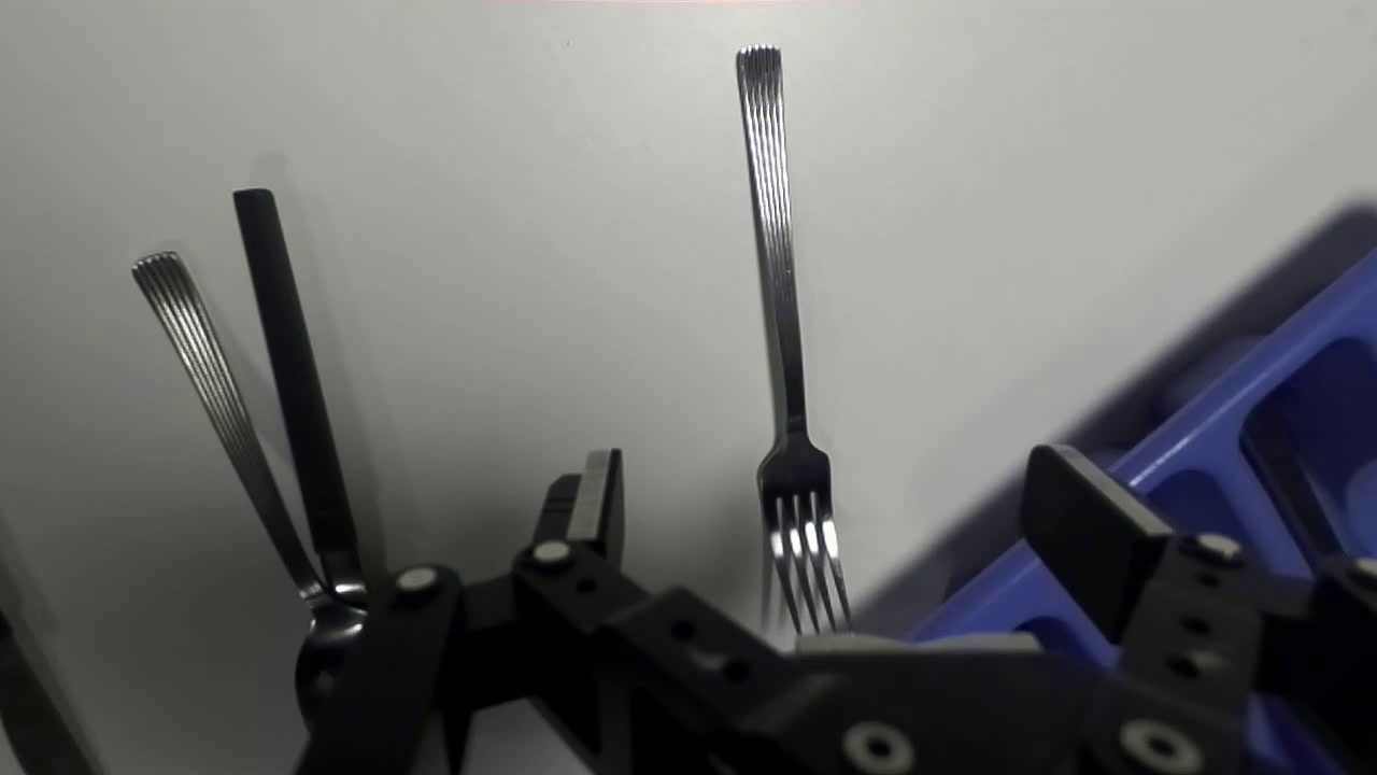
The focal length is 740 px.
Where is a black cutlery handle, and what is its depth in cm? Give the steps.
Pixel: (255, 206)
Endpoints: (251, 190), (337, 551)
Size in the image = √((337 − 251)² + (551 − 190)²) = 371 px
Physical size ≈ 11.2 cm
Distance = focal length × physical size / size in the image = 740 × 11.2 / 371 = 22.3 cm
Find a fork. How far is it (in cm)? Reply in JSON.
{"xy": [791, 477], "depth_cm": 26.2}
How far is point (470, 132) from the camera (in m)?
0.225
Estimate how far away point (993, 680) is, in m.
0.085
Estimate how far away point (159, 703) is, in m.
0.246
